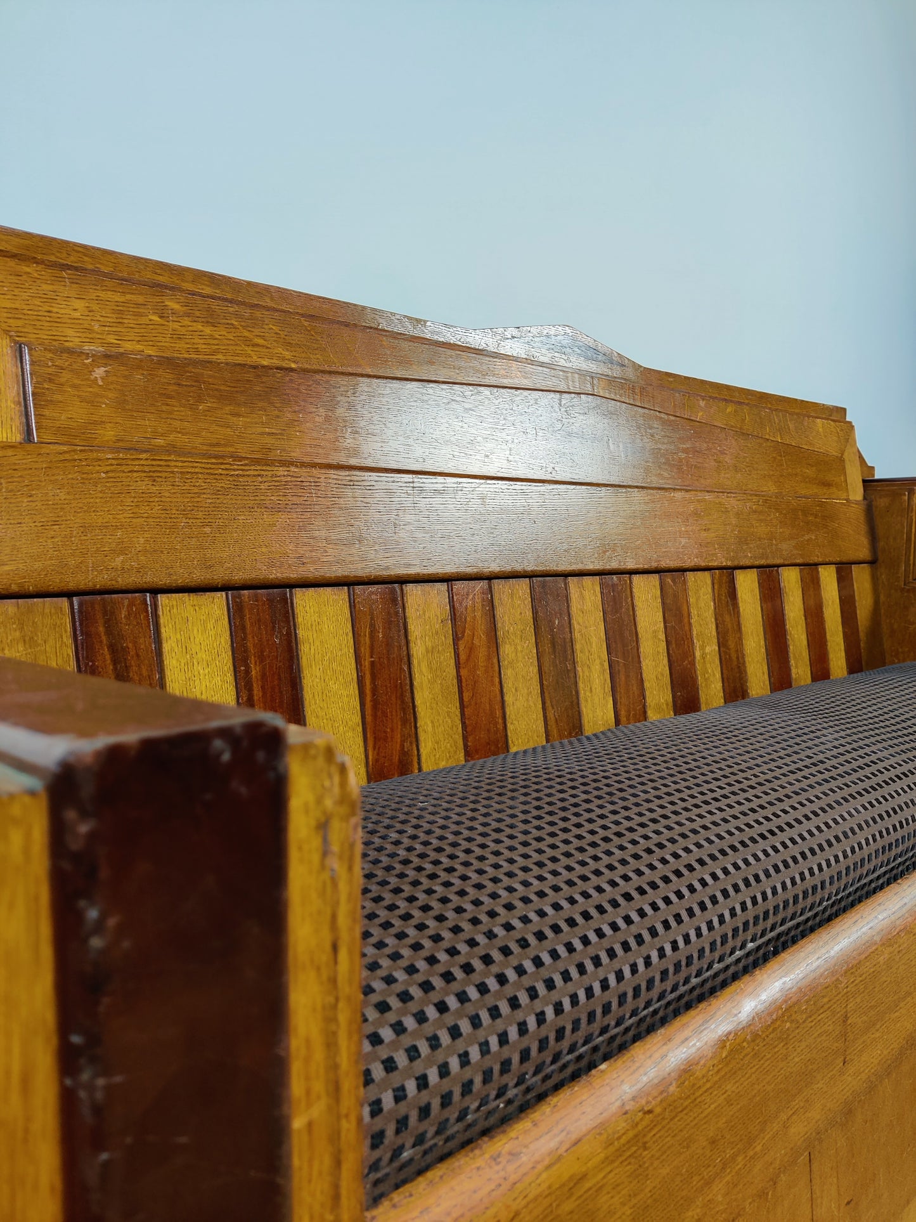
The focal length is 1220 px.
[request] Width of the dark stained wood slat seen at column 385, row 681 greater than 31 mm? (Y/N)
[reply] Y.
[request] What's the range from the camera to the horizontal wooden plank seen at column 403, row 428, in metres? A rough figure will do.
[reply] 1.70 m.
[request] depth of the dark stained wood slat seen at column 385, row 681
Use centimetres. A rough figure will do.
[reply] 164 cm.
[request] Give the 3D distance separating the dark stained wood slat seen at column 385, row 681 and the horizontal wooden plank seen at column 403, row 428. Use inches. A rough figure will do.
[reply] 14 in.
